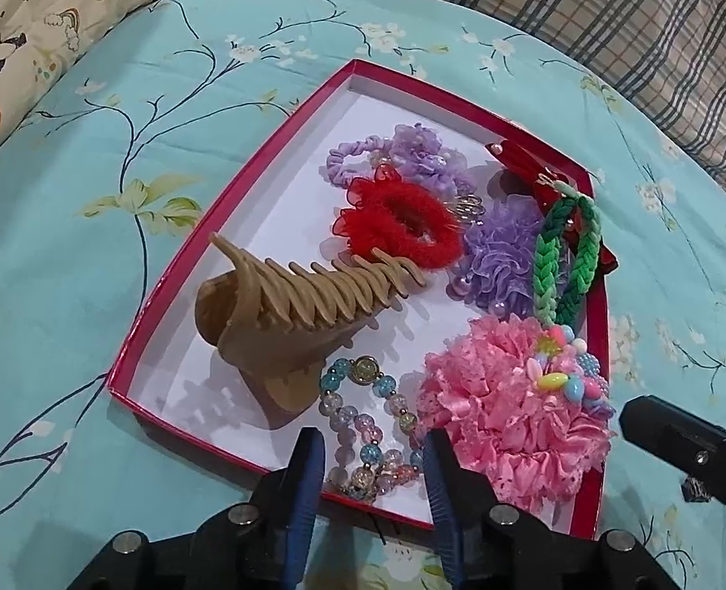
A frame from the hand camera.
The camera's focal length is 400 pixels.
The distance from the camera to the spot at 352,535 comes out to 13 cm.
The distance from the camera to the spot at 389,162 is 21 cm.
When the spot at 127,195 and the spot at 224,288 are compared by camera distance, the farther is the spot at 127,195.
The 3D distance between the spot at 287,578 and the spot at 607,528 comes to 19 cm.
